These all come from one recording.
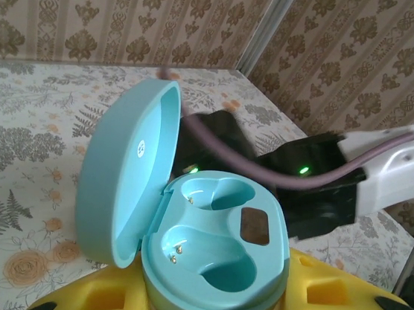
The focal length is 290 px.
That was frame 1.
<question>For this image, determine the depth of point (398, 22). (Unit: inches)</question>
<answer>27.5 in, roughly.</answer>
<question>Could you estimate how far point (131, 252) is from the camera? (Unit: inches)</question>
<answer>I'd estimate 2.8 in.</answer>
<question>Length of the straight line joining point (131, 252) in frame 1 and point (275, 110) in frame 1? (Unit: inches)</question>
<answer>Just about 33.5 in.</answer>
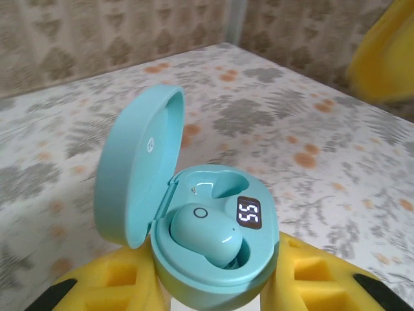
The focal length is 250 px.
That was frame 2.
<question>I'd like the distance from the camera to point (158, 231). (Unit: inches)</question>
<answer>Its depth is about 2.8 in.</answer>
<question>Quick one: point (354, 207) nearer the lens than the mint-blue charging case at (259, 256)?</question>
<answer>no</answer>
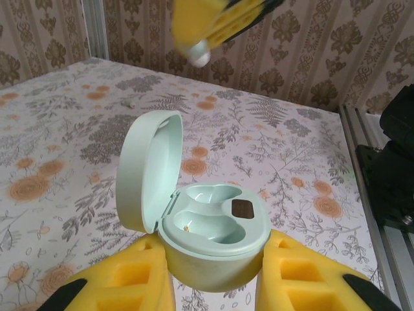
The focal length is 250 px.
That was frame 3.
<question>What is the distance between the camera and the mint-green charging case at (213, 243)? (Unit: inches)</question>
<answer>The mint-green charging case at (213, 243) sits about 3.0 in away.</answer>
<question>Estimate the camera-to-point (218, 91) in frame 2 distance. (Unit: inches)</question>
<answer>22.5 in.</answer>
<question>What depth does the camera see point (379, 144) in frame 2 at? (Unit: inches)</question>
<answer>19.7 in from the camera.</answer>
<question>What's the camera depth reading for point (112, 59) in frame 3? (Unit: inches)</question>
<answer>About 31.8 in.</answer>
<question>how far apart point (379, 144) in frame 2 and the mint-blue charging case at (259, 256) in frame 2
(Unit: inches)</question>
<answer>Best guess: 21.5 in.</answer>
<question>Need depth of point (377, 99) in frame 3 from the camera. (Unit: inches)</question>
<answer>Its depth is about 24.8 in.</answer>
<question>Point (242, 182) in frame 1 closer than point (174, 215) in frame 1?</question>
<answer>no</answer>
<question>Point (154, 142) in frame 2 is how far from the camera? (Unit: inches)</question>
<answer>Maybe 3.3 in.</answer>
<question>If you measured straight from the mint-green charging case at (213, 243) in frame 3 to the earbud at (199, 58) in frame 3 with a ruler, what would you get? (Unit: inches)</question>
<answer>roughly 5.4 in</answer>
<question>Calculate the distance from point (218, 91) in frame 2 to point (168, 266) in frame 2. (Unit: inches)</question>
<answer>~21.1 in</answer>
